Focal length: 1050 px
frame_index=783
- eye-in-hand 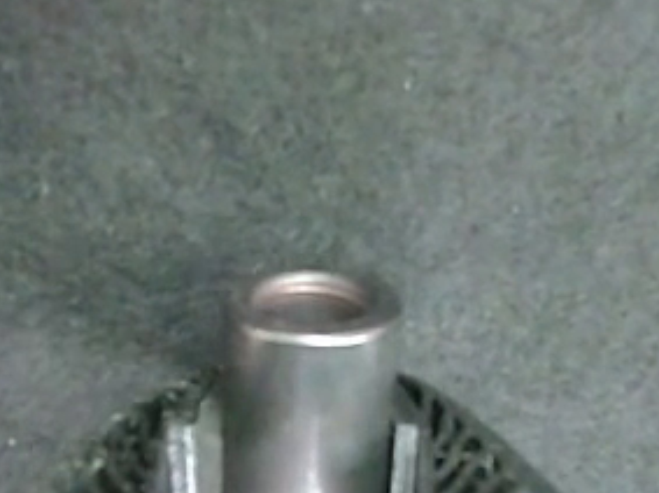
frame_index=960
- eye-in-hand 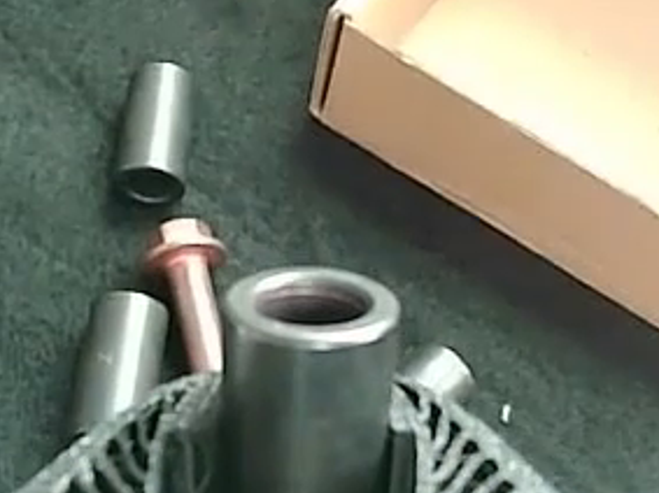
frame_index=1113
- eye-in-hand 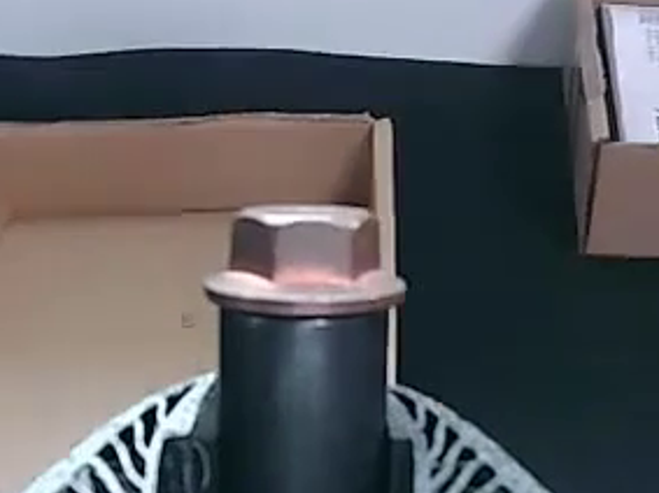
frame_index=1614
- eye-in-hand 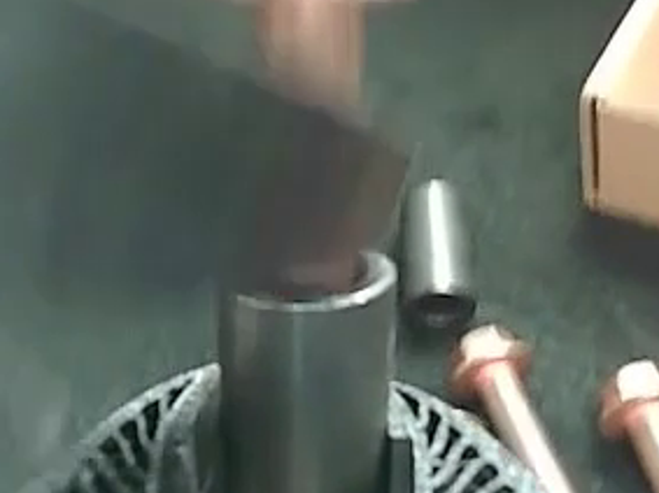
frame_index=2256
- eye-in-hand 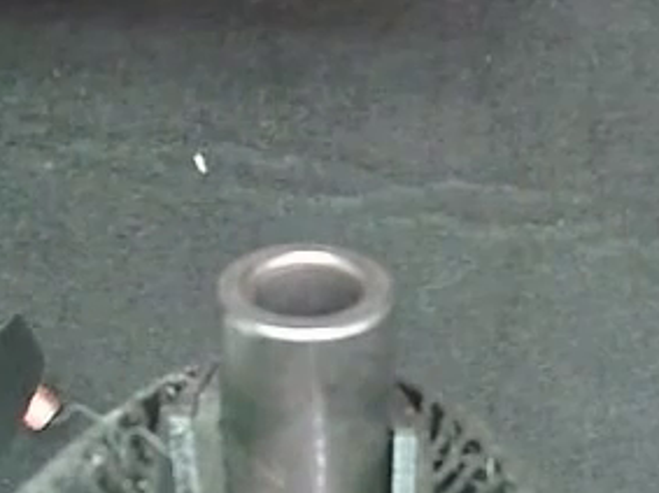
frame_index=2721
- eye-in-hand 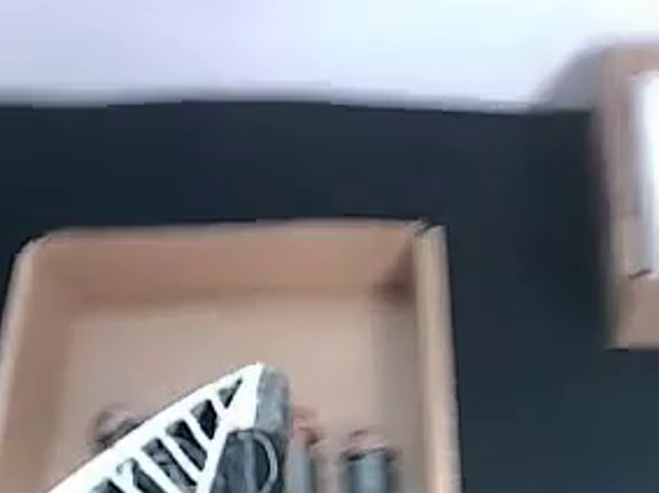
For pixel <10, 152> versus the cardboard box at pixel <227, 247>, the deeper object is pixel <10, 152>.
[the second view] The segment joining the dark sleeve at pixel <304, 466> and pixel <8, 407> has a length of 145 millimeters.
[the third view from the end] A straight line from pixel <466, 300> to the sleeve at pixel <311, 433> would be 149 millimeters long.
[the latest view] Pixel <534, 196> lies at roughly 435 millimeters from the camera.
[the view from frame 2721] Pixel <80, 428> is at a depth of 388 millimeters.
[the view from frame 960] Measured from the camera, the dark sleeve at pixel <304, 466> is 113 millimeters away.
